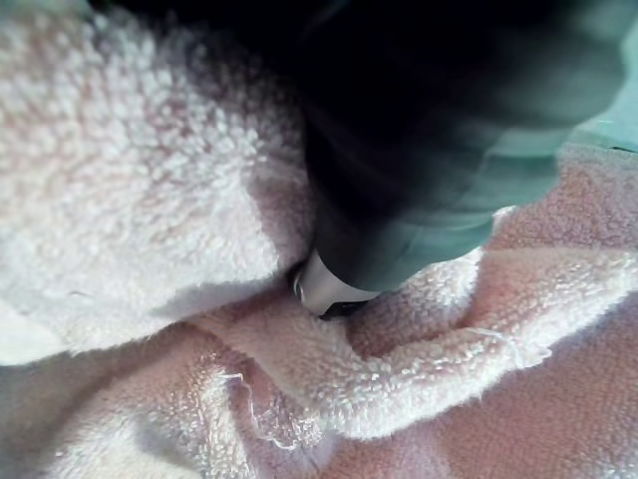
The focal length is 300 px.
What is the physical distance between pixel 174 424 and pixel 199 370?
0.02 meters

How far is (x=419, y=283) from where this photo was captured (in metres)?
0.07

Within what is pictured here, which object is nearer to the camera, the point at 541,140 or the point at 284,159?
the point at 541,140

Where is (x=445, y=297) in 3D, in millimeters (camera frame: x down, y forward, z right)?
(12, 75, 29)

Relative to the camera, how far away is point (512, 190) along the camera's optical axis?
0.210ft

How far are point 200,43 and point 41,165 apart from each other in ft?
0.14

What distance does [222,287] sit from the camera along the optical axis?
7.7 cm

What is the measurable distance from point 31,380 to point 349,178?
11.7cm

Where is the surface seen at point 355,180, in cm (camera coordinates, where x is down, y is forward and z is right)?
(-1.5, 6.6, 0.6)

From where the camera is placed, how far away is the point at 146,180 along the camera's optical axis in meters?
0.07

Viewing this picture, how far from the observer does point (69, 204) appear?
0.07 metres

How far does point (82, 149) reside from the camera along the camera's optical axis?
64 millimetres

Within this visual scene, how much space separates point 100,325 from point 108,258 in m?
0.02

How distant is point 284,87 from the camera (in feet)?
0.23

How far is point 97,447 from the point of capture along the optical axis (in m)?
0.09

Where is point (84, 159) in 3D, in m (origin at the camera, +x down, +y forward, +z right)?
(-0.019, 0.065, -0.052)

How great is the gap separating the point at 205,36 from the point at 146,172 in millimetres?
32

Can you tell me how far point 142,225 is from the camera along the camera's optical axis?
0.251ft

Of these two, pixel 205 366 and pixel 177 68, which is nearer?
pixel 177 68

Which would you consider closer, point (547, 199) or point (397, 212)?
point (397, 212)

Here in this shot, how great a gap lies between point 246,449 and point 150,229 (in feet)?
0.22
